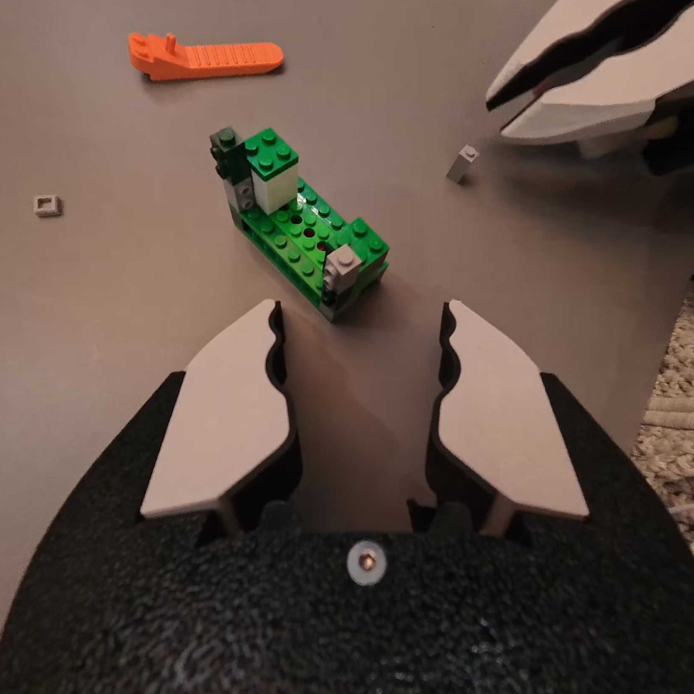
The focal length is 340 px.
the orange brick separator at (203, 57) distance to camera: 16.7 cm
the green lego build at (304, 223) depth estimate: 14.0 cm
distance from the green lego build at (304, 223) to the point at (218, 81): 10.5 cm
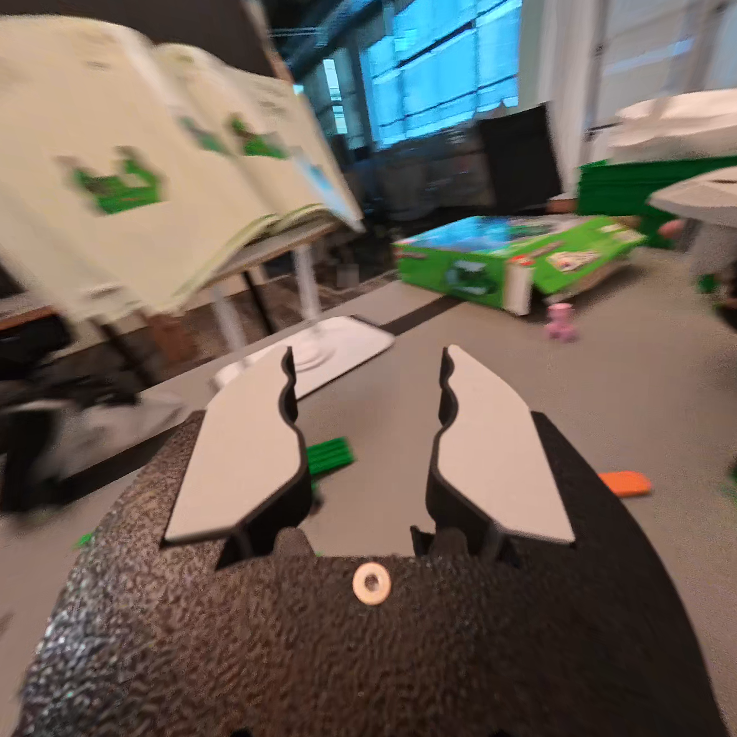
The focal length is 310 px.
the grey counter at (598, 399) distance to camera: 27.8 cm
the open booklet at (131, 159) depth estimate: 21.9 cm
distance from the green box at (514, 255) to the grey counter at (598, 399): 22.5 cm
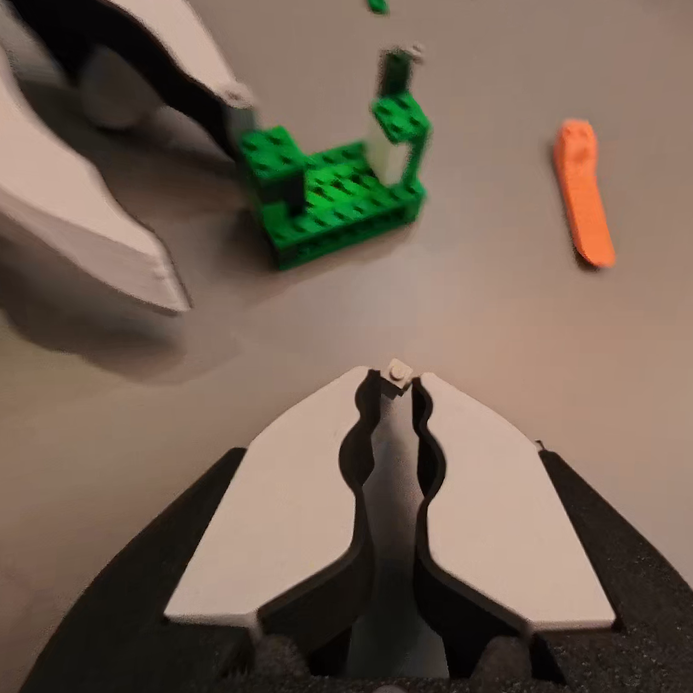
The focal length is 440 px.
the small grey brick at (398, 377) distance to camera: 13.9 cm
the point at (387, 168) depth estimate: 17.2 cm
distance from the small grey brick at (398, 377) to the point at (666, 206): 18.4 cm
